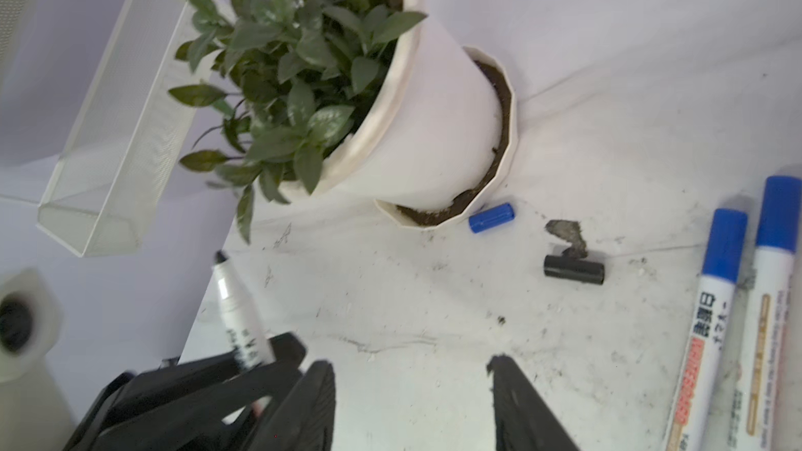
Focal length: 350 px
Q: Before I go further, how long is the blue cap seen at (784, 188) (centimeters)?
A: about 3.3 cm
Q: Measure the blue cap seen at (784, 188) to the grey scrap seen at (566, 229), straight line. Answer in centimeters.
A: about 10.7 cm
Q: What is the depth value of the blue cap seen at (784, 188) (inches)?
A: about 6.6 in
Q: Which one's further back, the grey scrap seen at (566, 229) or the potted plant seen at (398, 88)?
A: the grey scrap
